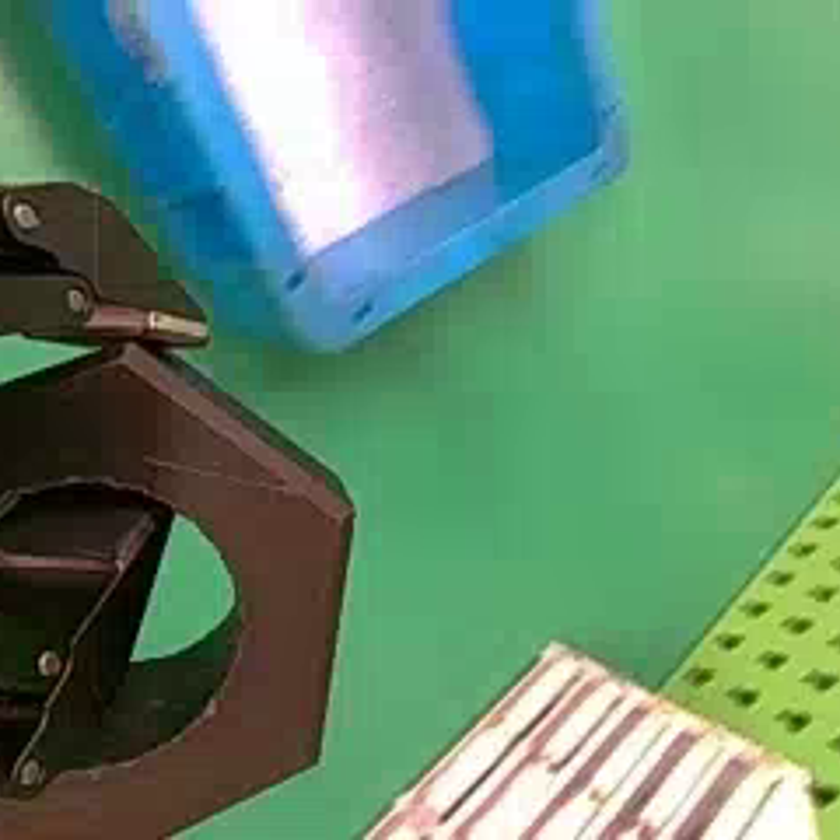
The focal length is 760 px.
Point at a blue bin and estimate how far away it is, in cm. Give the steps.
Location: (362, 138)
Edges: (134, 175), (614, 175)
Size in the image = 614 - 134 = 480 px
Physical size: about 25.1 cm
Distance = focal length * physical size / size in the image = 760 * 25.1 / 480 = 39.7 cm
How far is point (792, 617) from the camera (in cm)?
75.7
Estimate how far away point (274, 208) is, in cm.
31.0
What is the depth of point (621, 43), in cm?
56.3
